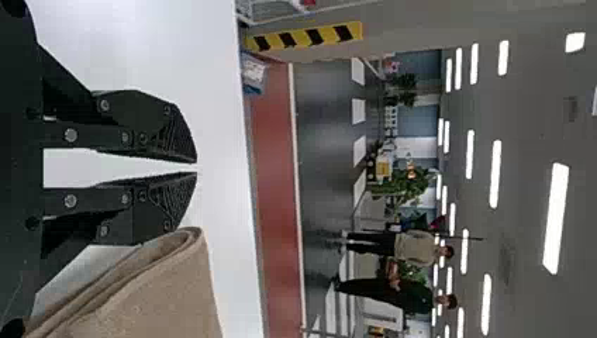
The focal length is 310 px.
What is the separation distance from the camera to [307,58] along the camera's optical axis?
8.357ft

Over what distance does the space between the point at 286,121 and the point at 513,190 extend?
3.984 m

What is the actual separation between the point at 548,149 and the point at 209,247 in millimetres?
4446

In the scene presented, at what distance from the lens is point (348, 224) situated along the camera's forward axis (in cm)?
622.2

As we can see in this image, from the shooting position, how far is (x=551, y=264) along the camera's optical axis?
3.390m

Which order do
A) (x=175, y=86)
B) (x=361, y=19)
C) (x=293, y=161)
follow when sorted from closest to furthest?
(x=175, y=86) < (x=361, y=19) < (x=293, y=161)

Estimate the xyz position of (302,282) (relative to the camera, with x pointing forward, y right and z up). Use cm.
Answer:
(341.4, 3.7, -128.6)

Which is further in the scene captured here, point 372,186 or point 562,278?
point 372,186

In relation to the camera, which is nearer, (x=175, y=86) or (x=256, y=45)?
(x=175, y=86)

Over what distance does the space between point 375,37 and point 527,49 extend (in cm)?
372.8

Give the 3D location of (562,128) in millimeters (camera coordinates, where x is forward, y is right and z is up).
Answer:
(3300, 2885, 426)

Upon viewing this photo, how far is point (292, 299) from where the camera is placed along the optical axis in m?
3.093

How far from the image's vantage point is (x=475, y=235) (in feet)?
22.639

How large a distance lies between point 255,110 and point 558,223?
343.5 centimetres

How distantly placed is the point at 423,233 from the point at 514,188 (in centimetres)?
154.7

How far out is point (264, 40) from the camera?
6.841 feet

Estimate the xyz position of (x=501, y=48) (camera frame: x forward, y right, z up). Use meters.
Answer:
(5.301, 3.569, 2.094)

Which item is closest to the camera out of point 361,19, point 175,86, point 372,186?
point 175,86

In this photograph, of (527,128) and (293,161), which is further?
(527,128)

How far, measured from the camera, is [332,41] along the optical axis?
1967 mm

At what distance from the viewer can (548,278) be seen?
3.498 meters

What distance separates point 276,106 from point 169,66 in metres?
2.362

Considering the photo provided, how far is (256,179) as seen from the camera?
2.336 m
